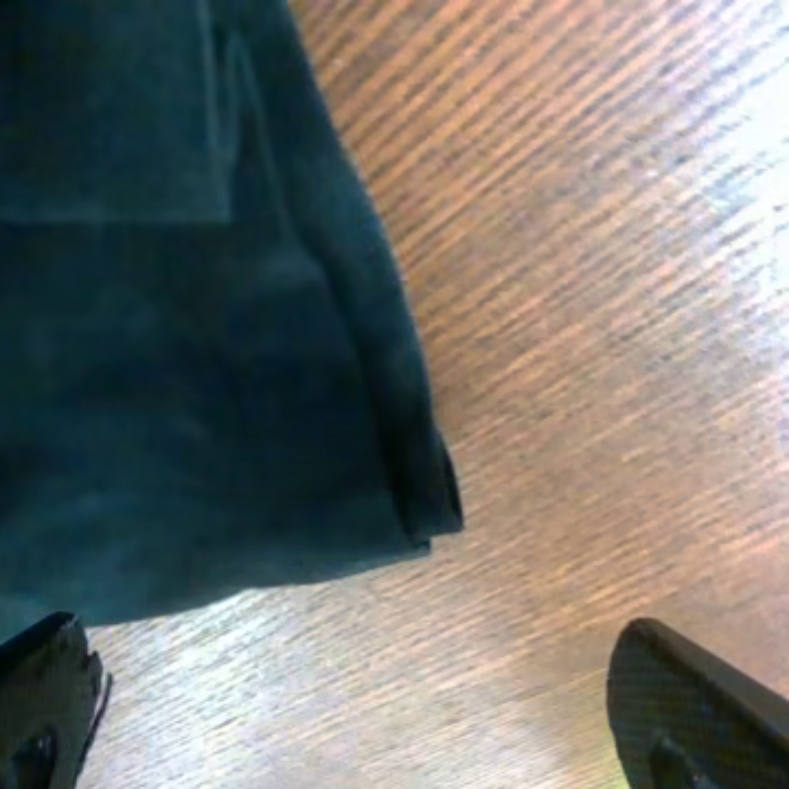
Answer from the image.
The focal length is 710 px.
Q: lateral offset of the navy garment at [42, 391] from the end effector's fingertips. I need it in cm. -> left 5.3 cm
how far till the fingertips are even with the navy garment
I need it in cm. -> 3.9 cm
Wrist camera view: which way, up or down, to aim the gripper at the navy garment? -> up
